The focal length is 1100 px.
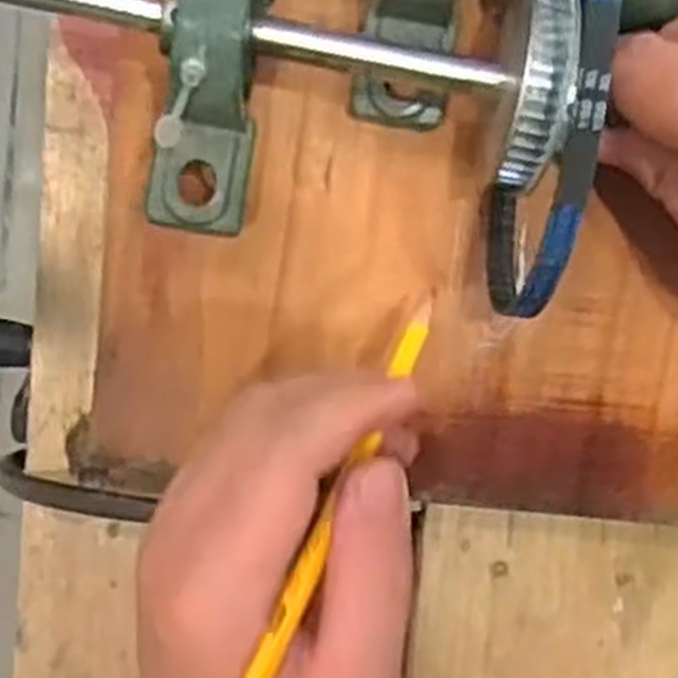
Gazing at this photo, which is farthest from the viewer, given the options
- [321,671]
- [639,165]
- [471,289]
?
[471,289]

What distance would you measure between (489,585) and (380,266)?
0.450 ft

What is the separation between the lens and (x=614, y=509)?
40.9 centimetres

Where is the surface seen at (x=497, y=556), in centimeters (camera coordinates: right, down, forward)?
(6.3, 8.7, 43.6)

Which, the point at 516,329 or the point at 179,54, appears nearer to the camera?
the point at 179,54

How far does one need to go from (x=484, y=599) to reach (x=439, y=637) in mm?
24

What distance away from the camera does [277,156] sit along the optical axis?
39.9 centimetres

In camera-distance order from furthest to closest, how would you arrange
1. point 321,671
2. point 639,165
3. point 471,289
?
1. point 471,289
2. point 639,165
3. point 321,671

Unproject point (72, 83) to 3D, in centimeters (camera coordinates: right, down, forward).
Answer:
(-10.1, -9.7, 42.6)

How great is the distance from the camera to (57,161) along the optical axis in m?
0.428

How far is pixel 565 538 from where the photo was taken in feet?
1.429

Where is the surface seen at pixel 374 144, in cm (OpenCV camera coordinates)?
(1.3, -7.0, 39.9)

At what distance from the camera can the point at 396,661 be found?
30.6 centimetres

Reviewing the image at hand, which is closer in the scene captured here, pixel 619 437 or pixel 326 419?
pixel 326 419

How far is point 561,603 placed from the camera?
0.436 m

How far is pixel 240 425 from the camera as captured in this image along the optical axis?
31.7 cm

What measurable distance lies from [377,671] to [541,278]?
124 millimetres

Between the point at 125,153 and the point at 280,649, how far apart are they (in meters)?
0.189

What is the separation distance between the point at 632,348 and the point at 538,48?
0.124 meters

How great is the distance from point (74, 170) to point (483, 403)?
0.180 m

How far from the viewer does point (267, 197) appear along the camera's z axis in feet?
1.313

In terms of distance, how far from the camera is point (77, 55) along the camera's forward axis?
42.5 cm

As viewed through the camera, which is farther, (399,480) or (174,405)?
(174,405)
